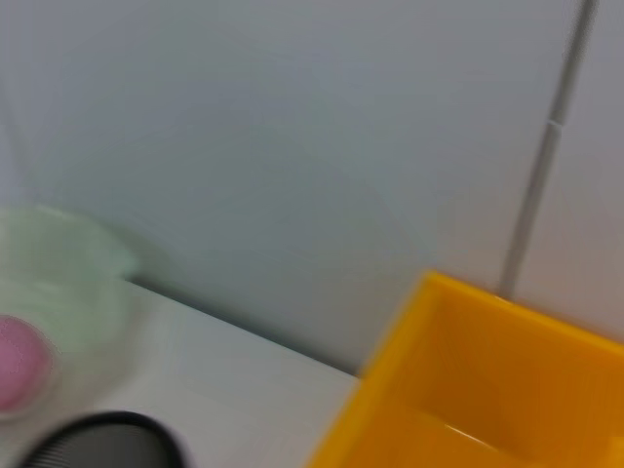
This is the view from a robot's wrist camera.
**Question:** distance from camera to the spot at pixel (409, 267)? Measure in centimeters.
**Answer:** Roughly 37.8 centimeters from the viewpoint.

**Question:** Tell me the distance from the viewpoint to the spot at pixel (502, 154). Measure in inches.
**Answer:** 12.0 inches from the camera.

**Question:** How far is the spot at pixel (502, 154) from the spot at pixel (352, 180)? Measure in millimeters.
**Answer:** They're about 94 millimeters apart.

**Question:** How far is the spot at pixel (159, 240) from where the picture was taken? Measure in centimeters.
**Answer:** Roughly 49.5 centimeters from the viewpoint.

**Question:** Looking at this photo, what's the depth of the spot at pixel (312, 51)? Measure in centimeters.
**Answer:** It's 32.6 centimeters away.

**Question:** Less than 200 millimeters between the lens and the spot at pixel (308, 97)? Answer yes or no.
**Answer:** No.

